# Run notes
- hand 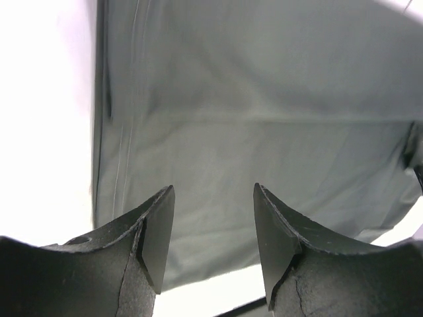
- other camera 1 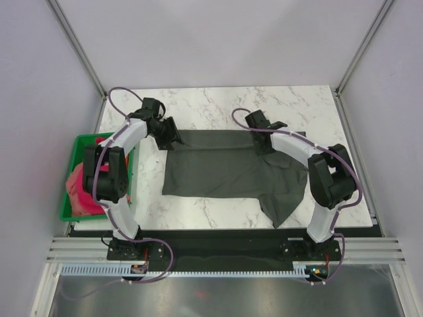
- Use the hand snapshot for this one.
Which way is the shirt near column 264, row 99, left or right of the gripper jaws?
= right
